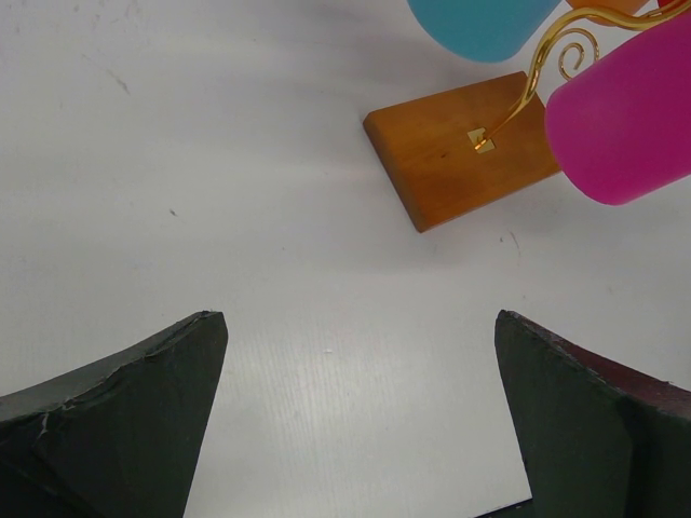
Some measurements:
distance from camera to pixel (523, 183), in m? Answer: The depth is 0.464 m.
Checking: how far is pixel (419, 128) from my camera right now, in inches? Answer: Maybe 17.3 in.
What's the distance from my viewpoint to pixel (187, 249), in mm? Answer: Around 364 mm.
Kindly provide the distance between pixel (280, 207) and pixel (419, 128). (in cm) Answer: Best guess: 15.3 cm.
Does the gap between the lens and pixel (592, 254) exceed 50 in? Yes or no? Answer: No
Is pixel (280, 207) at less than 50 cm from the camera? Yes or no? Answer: Yes
